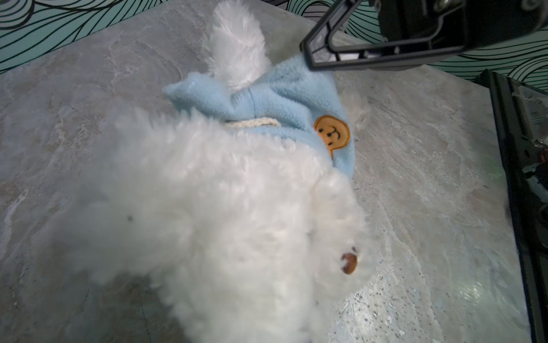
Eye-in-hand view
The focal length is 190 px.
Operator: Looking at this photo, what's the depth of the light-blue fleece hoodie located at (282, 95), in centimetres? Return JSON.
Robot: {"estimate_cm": 12.1}
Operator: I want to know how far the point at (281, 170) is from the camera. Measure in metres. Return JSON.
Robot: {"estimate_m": 0.090}
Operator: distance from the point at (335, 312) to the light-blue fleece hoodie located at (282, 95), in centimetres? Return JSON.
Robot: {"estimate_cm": 18.2}
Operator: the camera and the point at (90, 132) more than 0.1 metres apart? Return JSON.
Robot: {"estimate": true}
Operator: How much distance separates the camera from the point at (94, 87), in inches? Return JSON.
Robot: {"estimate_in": 11.2}
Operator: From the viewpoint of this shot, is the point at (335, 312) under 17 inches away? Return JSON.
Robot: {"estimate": true}
